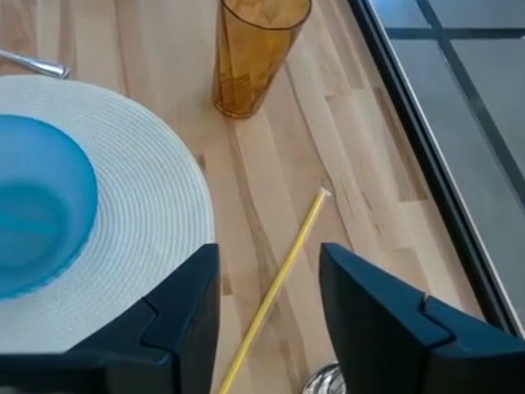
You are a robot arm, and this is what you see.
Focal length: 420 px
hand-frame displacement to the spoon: Right: 2.8 in, down: 10.3 in and forward: 8.4 in.
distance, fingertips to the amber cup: 15.2 in.
